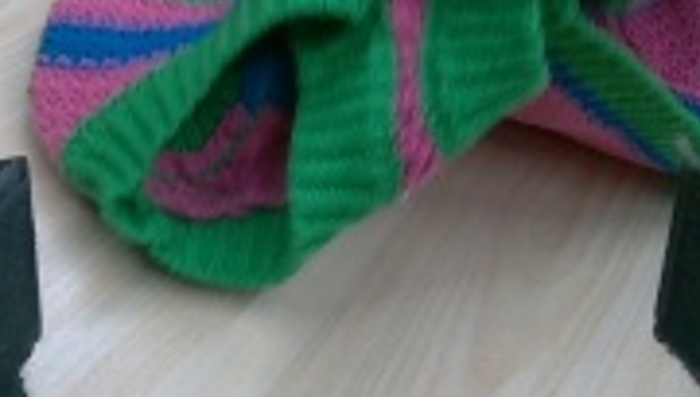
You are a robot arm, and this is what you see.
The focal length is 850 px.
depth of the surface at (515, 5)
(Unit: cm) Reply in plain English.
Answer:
16.1 cm, roughly.
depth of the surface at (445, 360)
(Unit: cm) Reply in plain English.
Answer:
19.8 cm, roughly.
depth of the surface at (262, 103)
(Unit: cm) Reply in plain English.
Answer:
18.7 cm, roughly.
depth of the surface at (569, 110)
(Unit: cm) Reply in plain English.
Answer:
21.6 cm, roughly.
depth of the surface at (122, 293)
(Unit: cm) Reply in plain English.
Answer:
18.0 cm, roughly.
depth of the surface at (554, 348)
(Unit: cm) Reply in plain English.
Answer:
21.2 cm, roughly.
